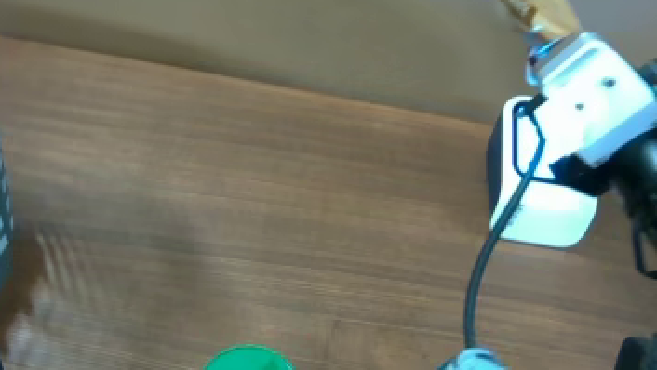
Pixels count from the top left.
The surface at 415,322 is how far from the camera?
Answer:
51.5 cm
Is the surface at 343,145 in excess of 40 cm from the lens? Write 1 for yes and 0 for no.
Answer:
1
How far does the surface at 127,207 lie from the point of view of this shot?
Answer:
55.4 cm
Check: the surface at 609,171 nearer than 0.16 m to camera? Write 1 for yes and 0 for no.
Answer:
0
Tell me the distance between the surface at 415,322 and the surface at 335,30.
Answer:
31.4 cm
